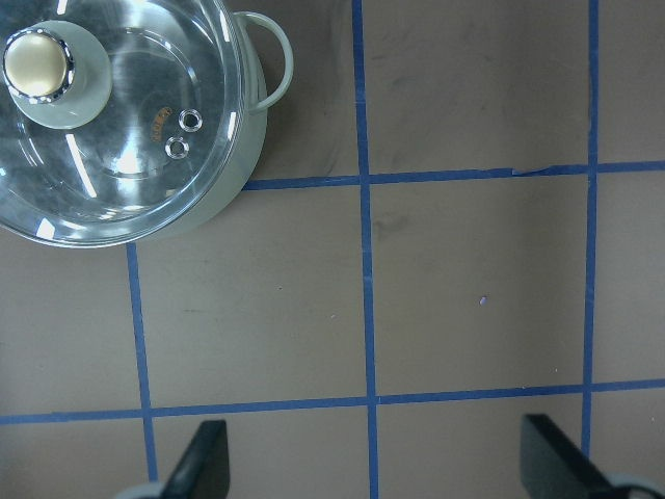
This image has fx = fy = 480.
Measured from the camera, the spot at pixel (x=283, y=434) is 0.524 m away.
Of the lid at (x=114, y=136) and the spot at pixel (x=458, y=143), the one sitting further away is the spot at pixel (x=458, y=143).
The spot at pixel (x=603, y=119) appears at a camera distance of 0.487 m.
